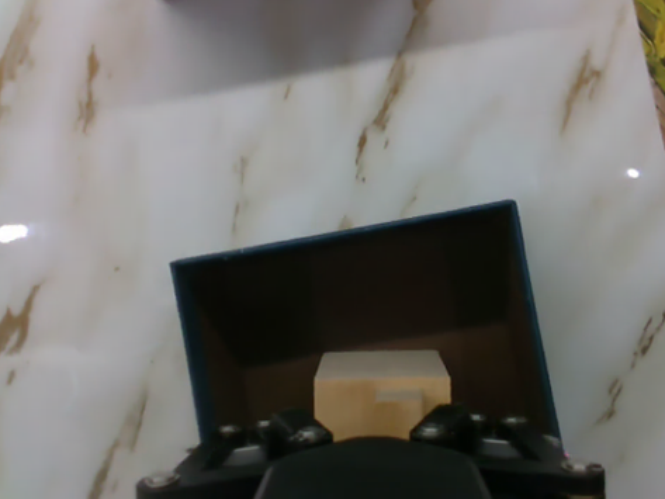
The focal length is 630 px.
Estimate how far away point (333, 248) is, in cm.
32.8
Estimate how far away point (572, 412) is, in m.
0.331
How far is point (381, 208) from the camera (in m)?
0.331
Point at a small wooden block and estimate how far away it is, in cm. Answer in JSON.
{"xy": [380, 388], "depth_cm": 26.9}
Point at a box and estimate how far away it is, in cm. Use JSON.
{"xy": [414, 283], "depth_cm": 32.9}
